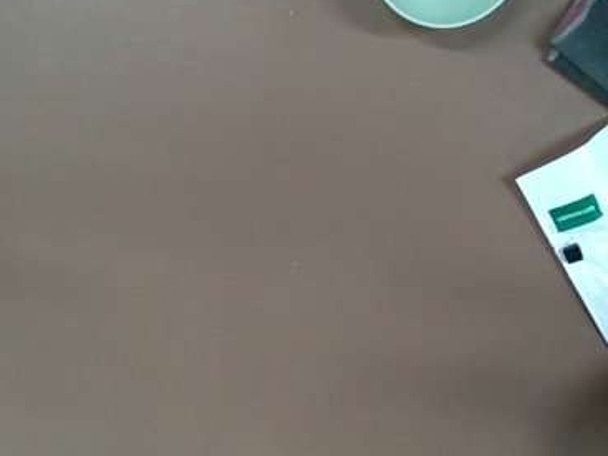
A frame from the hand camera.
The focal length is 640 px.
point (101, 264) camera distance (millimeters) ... 595
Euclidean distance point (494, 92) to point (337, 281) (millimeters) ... 213
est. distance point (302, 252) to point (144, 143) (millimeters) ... 168
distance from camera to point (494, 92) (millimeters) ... 547
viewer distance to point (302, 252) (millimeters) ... 583
